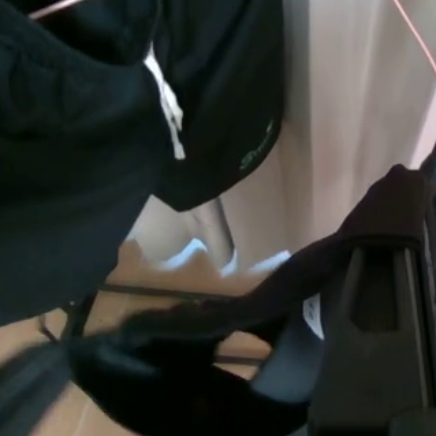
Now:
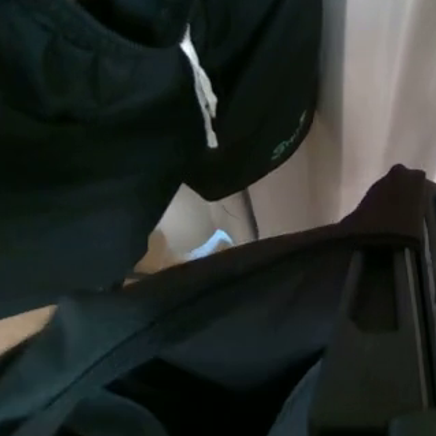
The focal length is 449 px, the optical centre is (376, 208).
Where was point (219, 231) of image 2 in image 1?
[195, 240]
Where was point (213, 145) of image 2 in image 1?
[181, 157]
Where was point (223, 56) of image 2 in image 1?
[187, 70]
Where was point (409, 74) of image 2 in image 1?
[376, 86]
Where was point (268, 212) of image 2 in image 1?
[241, 220]
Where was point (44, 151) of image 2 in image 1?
[9, 164]
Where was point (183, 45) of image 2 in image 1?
[147, 61]
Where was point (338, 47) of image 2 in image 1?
[304, 61]
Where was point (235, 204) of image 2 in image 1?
[208, 213]
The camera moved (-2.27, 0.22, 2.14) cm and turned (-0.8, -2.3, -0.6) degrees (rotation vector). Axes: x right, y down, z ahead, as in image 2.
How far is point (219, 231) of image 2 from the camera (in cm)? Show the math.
Same point in image 1: (195, 240)
Lens distortion: small
Corrected for the turn = (195, 240) rotated by (0.8, 2.3, 0.6) degrees = (215, 231)
Parallax in x = 215 − 219 = -4 px, too small to triangulate
Depth by eye ≈ 129.1 cm
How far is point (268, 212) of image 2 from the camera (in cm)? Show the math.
Same point in image 1: (241, 220)
Lens distortion: small
Corrected for the turn = (241, 220) rotated by (0.8, 2.3, 0.6) degrees = (260, 212)
Parallax in x = 260 − 268 = -8 px, too small to triangulate
Depth by eye ≈ 105.2 cm
